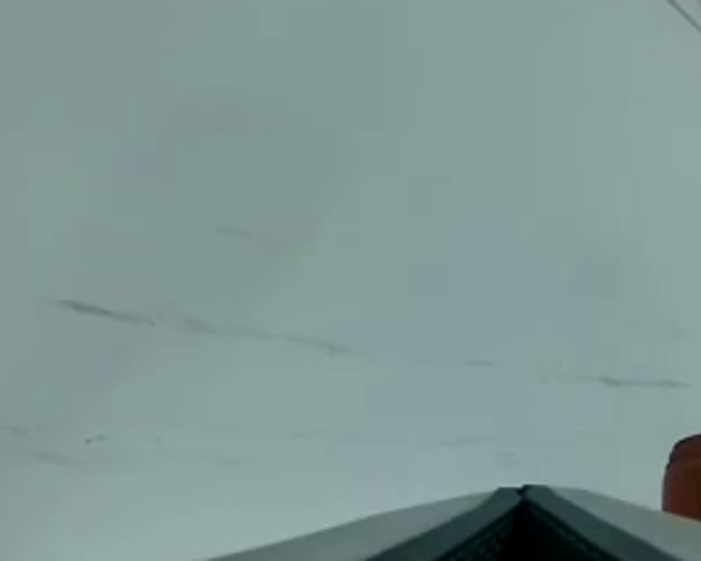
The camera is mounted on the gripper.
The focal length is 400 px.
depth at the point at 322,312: 19.7 inches
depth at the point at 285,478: 18.2 inches
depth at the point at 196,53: 20.3 inches
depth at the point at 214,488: 17.7 inches
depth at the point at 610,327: 22.6 inches
